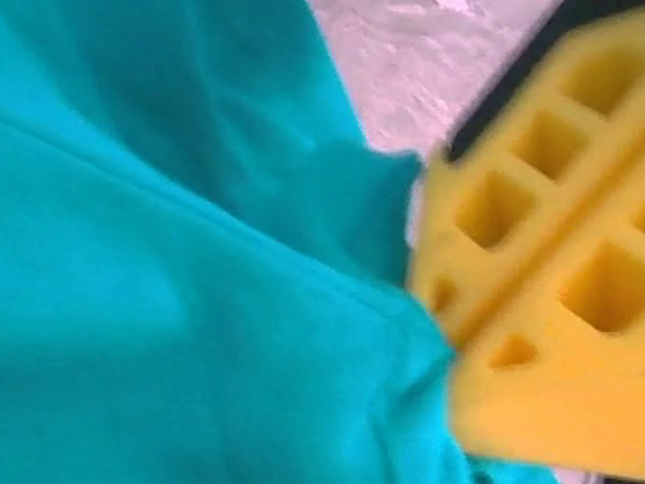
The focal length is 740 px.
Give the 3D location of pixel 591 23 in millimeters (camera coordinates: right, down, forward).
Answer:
(39, -31, 111)

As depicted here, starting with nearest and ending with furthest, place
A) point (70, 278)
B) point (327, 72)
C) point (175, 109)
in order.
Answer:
1. point (70, 278)
2. point (175, 109)
3. point (327, 72)

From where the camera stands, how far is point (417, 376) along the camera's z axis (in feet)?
0.318

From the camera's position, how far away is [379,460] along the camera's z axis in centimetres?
9.6

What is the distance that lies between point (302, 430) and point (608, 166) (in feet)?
0.175

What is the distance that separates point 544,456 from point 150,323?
57 mm

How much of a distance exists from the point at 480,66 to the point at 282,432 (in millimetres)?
271

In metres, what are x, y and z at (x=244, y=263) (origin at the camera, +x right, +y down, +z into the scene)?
(-0.010, 0.003, 0.092)

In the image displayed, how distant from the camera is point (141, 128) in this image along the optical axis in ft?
0.616

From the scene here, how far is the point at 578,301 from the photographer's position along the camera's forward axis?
0.099 m

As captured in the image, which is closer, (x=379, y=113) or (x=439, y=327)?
(x=439, y=327)

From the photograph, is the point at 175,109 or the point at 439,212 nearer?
the point at 439,212

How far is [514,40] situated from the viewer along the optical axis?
36.6 cm

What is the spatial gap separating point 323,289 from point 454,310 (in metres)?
0.021

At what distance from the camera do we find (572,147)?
0.350 feet

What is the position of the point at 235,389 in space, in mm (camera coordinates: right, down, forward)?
(-11, 19, 95)

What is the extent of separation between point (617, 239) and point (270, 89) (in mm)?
138

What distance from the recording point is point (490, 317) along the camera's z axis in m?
0.101

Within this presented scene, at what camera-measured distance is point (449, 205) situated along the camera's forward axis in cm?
11.0

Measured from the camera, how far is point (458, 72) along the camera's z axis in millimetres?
320

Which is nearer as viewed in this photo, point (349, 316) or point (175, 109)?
point (349, 316)

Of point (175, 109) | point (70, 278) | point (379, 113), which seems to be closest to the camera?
point (70, 278)
